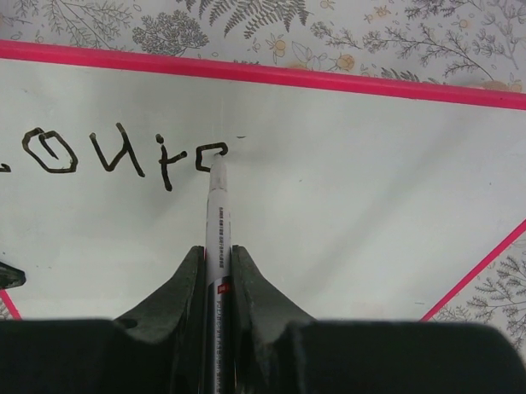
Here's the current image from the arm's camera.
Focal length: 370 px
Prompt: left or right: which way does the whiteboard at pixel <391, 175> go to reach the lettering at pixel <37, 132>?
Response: left

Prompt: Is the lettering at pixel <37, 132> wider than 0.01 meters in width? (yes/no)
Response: Yes.

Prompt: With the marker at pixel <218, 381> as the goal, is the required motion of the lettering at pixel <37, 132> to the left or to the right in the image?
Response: right

